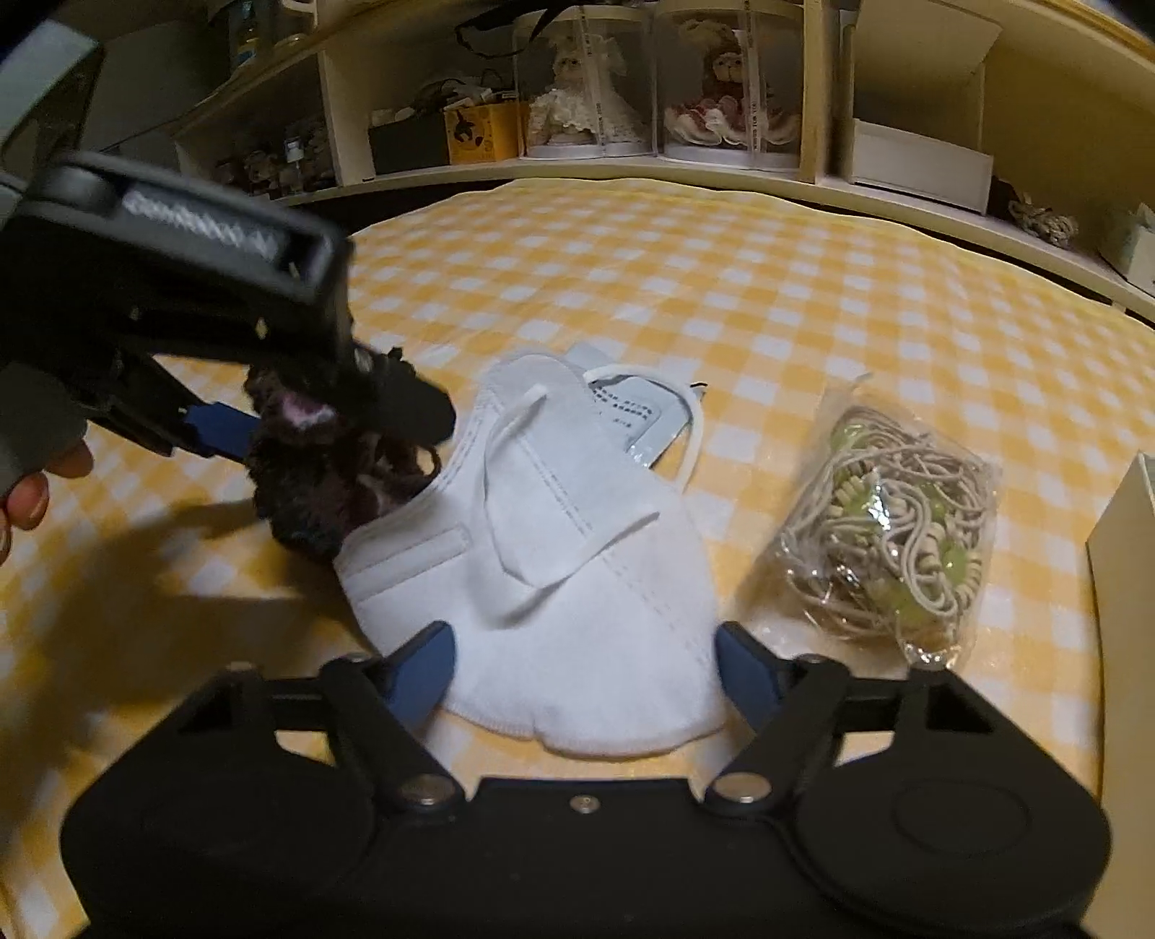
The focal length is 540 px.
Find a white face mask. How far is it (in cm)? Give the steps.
Pixel: (563, 564)
Endpoints: (438, 476), (722, 721)
Span in pixels = sqrt((722 - 438)**2 + (721 - 476)**2) = 375 px
True span ~ 10.4 cm
Depth = focal length * true span / span in pixels = 540 * 10.4 / 375 = 15.0 cm
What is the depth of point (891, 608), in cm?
13.7
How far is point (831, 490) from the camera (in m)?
0.158
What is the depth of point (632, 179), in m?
0.497
